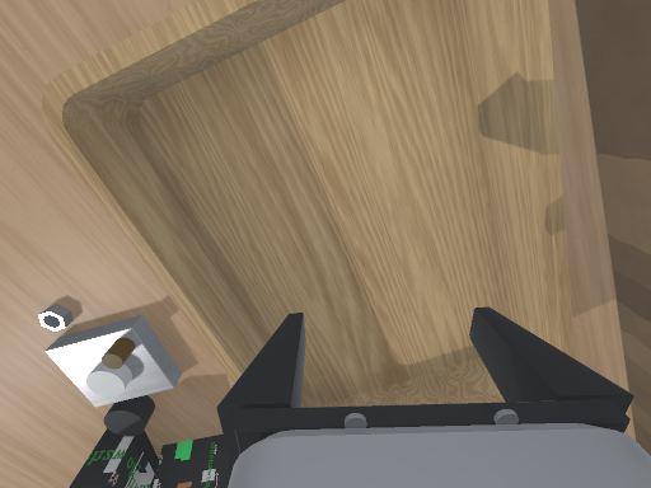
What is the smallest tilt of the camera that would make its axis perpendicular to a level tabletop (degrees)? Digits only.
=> 25
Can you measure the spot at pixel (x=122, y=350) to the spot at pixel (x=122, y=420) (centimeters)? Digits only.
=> 8.4
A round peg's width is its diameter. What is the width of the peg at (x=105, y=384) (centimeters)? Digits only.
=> 2.6
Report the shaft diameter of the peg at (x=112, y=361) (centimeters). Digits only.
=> 1.4
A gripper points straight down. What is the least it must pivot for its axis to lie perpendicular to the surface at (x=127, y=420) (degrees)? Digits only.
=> 0
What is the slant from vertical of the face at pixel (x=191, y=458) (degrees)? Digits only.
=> 21
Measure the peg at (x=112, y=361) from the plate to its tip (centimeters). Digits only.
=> 1.6
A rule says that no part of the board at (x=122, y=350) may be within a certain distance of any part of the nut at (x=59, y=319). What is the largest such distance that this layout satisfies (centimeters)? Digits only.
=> 1.0
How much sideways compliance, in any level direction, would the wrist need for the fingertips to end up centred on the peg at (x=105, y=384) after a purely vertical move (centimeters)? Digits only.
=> 20.9
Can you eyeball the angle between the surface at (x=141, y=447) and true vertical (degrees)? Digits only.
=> 0
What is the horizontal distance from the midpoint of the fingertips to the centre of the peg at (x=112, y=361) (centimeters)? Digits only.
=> 18.2
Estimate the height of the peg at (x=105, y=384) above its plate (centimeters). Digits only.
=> 1.0
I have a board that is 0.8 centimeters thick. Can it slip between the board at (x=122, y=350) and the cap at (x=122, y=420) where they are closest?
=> no
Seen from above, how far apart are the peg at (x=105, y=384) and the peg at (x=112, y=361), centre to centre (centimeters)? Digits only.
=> 3.2
